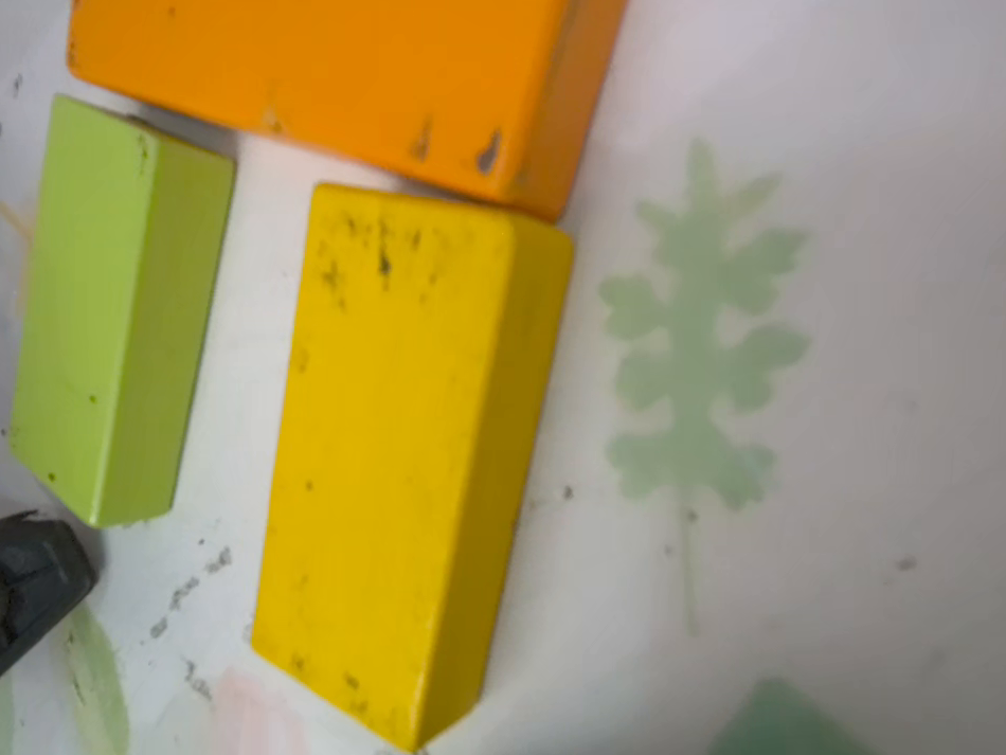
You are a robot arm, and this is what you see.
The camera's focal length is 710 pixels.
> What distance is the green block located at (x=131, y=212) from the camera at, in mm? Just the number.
105
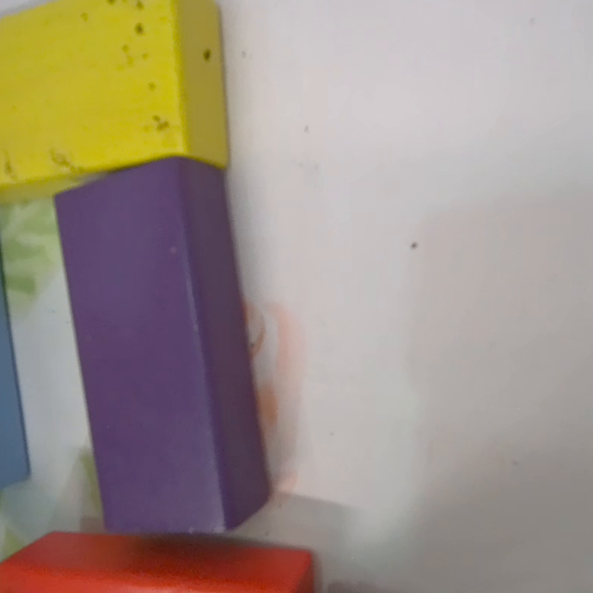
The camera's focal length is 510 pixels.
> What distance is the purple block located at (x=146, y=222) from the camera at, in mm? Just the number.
89
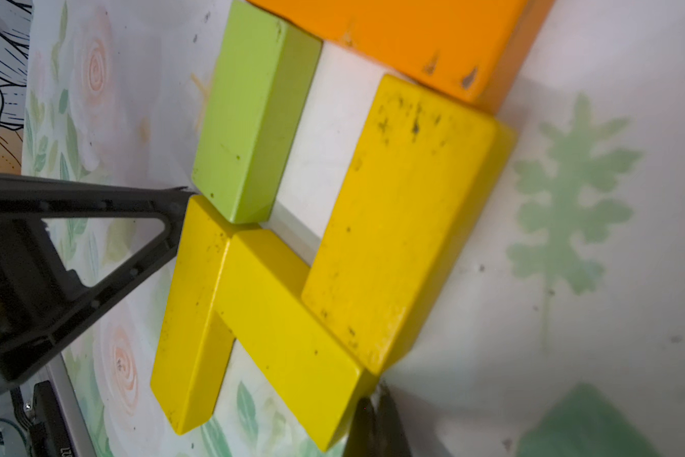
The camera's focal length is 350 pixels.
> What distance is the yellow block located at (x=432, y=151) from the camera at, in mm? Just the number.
71
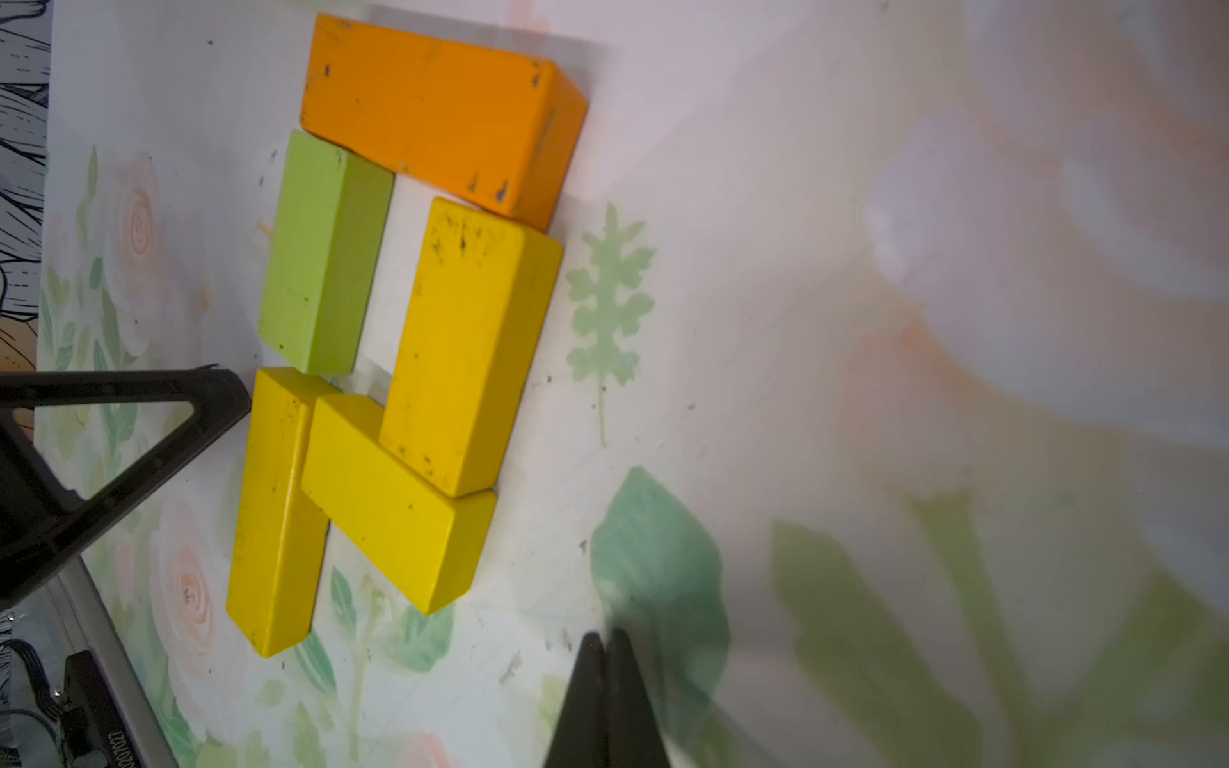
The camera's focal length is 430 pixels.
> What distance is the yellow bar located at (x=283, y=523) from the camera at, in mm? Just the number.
140
